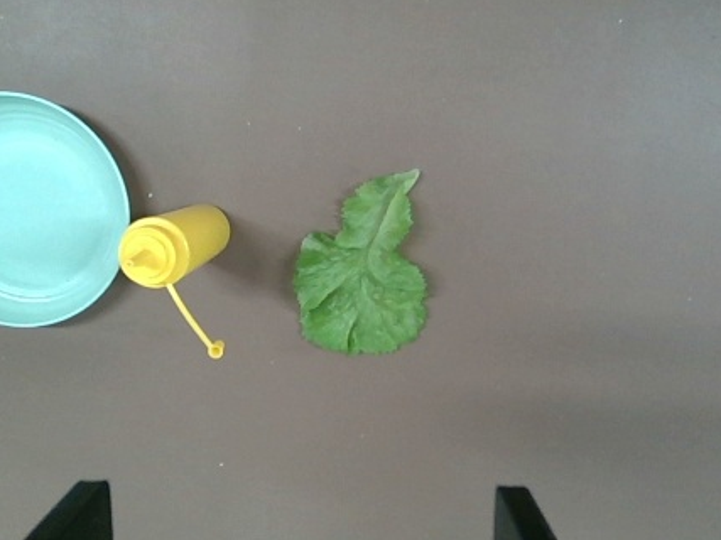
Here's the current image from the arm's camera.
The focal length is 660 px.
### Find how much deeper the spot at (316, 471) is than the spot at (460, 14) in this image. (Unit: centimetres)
It's 8.1 centimetres deeper.

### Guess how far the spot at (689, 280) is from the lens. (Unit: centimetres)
Its depth is about 56.8 centimetres.

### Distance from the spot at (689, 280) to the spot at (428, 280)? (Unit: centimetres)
About 22.7 centimetres, straight-line.

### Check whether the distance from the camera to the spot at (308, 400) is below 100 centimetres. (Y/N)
Y

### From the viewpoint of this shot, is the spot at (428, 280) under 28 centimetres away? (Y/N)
N

